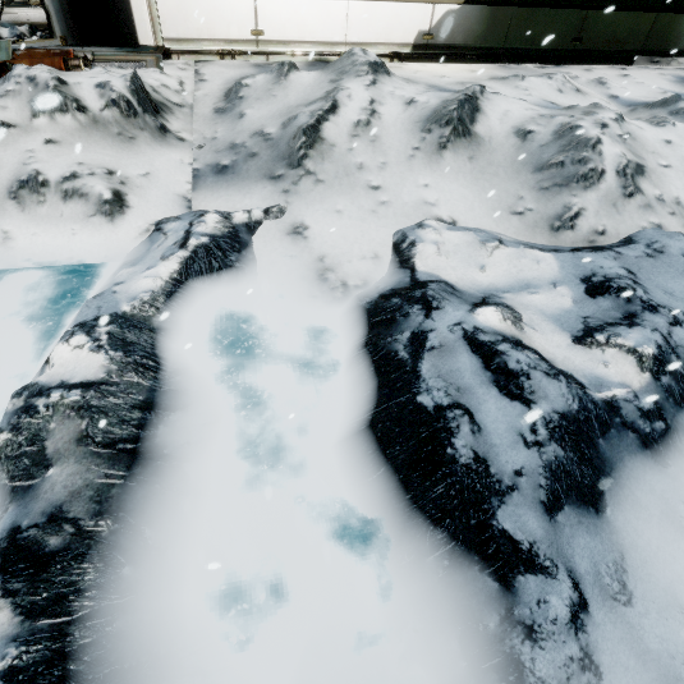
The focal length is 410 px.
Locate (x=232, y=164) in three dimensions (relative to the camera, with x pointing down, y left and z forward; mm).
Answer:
(-2503, 1559, 5595)

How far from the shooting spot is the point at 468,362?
10.4 feet

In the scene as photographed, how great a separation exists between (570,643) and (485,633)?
15.8 inches

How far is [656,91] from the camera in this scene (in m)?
8.71

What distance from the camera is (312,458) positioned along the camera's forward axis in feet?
10.1

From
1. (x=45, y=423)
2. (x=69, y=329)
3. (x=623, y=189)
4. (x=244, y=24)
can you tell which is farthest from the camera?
(x=244, y=24)

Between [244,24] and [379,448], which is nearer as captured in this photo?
[379,448]

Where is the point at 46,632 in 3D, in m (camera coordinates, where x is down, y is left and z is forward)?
(1.37, 1.40, 1.92)

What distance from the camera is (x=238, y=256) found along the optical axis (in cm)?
445

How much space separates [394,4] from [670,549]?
31.9 feet

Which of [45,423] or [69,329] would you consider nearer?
[45,423]

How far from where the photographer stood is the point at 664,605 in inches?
94.2

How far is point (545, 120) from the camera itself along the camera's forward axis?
6.13 m

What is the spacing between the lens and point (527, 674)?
208 centimetres

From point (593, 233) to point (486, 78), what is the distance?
16.3ft

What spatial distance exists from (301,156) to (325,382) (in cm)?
337

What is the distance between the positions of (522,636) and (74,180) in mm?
5860

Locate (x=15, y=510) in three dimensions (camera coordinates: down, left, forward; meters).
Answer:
(0.99, 1.91, 2.33)

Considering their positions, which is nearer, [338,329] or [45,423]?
[45,423]

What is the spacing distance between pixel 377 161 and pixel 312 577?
5.02 m

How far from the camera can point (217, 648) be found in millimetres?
2221

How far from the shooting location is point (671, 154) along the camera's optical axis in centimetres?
597

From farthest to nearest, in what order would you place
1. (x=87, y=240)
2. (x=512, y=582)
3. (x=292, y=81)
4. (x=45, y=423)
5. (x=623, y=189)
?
(x=292, y=81), (x=623, y=189), (x=87, y=240), (x=45, y=423), (x=512, y=582)
